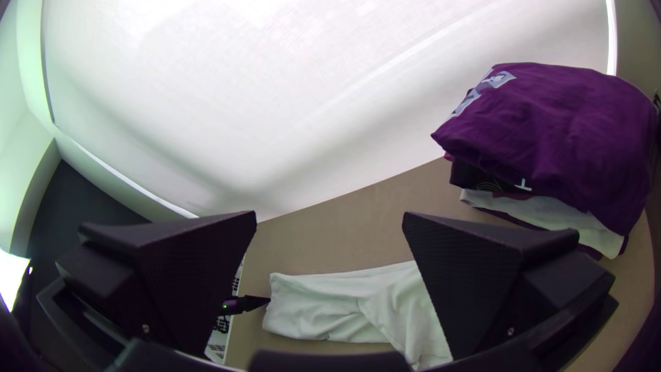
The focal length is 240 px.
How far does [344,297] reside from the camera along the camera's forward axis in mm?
480

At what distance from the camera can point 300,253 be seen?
2.188ft

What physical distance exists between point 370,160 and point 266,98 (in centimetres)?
33.2

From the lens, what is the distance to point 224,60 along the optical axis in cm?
43.4

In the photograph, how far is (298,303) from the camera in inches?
21.91

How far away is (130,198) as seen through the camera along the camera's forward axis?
1046 millimetres

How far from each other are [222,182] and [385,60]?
2.277 ft

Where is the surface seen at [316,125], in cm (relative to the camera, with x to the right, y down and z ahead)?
(-3.6, -8.1, 57.5)

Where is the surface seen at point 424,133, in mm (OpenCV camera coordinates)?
(237, -63, 568)

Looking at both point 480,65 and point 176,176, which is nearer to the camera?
point 480,65

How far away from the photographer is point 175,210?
106.8 cm

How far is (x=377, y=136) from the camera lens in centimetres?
59.1

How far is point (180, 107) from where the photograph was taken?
20.84 inches

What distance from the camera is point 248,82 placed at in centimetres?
48.0

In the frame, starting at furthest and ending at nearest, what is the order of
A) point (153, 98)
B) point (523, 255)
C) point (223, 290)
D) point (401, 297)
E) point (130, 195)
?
point (130, 195), point (153, 98), point (401, 297), point (223, 290), point (523, 255)

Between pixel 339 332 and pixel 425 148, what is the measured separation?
1.598 ft

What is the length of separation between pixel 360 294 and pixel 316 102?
17.39 inches

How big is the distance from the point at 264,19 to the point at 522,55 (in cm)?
54.3

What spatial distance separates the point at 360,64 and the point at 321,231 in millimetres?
460

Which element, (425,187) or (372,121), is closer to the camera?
(425,187)

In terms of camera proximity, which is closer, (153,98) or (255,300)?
(153,98)

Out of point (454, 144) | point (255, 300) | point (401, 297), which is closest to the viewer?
point (454, 144)

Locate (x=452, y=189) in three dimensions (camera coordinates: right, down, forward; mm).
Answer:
(253, 66, 444)
